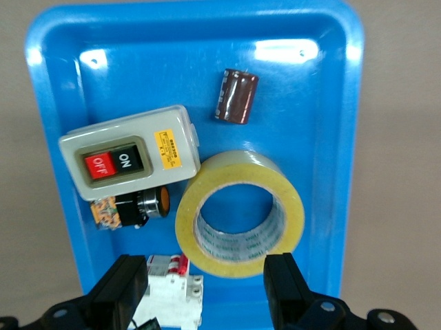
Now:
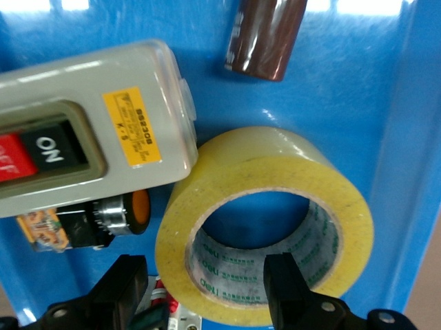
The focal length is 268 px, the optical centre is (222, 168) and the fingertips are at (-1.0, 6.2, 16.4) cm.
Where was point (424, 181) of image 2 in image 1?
[336, 179]
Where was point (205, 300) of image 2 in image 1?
[205, 257]
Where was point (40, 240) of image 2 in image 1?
[102, 221]
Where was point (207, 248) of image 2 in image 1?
[206, 230]
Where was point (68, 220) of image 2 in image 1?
[122, 207]
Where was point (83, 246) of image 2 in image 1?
[129, 225]
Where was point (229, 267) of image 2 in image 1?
[220, 242]
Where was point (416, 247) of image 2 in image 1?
[340, 223]
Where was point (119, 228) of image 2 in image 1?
[153, 212]
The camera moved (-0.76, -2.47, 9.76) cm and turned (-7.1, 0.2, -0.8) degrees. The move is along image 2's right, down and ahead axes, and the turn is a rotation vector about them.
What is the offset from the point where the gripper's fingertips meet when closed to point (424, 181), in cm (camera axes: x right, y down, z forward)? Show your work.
In image 1: (336, 179)
Lens distortion: small
Corrected for the turn = (336, 179) rotated by (7.1, -0.2, 0.8) degrees = (335, 147)
Parallax in x = 335 - 424 = -89 px
Pixels from centre = 335 - 222 = 113 px
Depth = (focal length * move right - pixels from centre * move ahead) / parallax = (268 * (-0.76) - 113 * 9.76) / (-89) = (-203.68 - 1102.88) / (-89) = -1306.56 / (-89) = 14.7 cm
Right of the camera = (x - centre x) * depth / focal length = (424 - 222) * 14.7 / 268 = 11.1 cm
Down from the camera = (y - centre y) * depth / focal length = (181 - 168) * 14.7 / 268 = 0.7 cm
From the fingertips = (right, down, depth) - fingertips = (11.1, 0.7, 14.7) - (-1.0, 6.2, 16.4) = (12.1, -5.5, -1.7) cm
Between the fingers? no
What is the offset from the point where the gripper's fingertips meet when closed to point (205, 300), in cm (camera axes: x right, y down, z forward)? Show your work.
In image 1: (205, 257)
Lens distortion: small
Corrected for the turn = (205, 257) rotated by (7.1, -0.2, 0.8) degrees = (204, 221)
Parallax in y = 221 - 300 = -79 px
Pixels from centre = 221 - 168 = 53 px
Depth = (focal length * move down - pixels from centre * move ahead) / parallax = (268 * (-2.47) - 53 * 9.76) / (-79) = (-661.96 - 517.28) / (-79) = -1179.24 / (-79) = 14.9 cm
Right of the camera = (x - centre x) * depth / focal length = (205 - 222) * 14.9 / 268 = -0.9 cm
Down from the camera = (y - centre y) * depth / focal length = (300 - 168) * 14.9 / 268 = 7.3 cm
From the fingertips = (right, down, depth) - fingertips = (-0.9, 7.3, 14.9) - (-1.0, 6.2, 16.4) = (0.1, 1.1, -1.5) cm
Between the fingers? maybe
